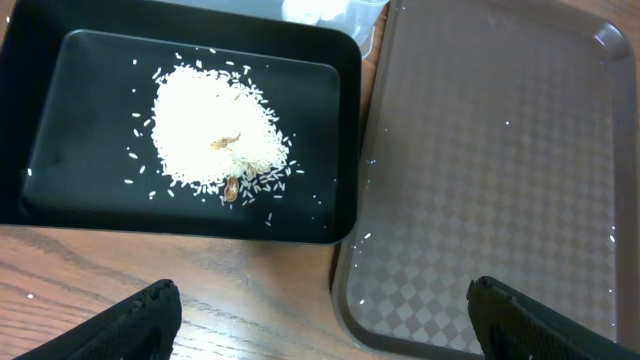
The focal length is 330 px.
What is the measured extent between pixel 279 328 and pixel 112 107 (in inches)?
9.15

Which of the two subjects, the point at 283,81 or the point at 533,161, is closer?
the point at 283,81

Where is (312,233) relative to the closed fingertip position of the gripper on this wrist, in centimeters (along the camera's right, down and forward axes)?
(-0.8, 1.1, 18.5)

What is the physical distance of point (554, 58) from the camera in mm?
369

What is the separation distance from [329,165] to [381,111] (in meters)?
0.077

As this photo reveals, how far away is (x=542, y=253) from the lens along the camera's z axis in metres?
0.313

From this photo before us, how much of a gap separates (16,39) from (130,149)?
0.361ft

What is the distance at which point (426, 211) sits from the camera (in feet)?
0.991

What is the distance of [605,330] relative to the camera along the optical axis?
306 mm

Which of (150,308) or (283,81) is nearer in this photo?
(150,308)

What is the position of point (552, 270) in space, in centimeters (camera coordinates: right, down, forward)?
(22.2, 8.6, 31.1)

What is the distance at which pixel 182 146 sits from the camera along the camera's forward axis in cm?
27.4

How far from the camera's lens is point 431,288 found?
11.28 inches

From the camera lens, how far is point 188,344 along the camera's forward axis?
24.9 cm

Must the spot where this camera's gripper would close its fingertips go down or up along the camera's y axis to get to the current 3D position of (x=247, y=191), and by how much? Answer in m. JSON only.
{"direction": "up", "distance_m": 0.025}

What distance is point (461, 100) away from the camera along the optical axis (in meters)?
0.334

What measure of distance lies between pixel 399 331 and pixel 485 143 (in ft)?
0.660

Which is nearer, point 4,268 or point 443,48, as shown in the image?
point 4,268

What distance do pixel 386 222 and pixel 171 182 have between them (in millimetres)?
188

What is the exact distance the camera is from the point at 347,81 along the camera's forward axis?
0.999ft

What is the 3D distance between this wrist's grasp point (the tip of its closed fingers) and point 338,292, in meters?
0.183

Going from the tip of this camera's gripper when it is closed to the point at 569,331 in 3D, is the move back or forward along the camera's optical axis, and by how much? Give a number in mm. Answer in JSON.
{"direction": "back", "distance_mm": 34}

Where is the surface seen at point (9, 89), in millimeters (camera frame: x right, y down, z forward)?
(-232, -68, 239)

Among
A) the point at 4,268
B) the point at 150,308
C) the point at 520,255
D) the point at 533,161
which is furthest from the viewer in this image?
the point at 533,161

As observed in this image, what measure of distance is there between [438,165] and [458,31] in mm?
158

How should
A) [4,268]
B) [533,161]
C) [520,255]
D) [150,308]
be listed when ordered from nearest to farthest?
[150,308] → [4,268] → [520,255] → [533,161]

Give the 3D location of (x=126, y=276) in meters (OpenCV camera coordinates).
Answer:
(-0.153, 0.074, 0.251)
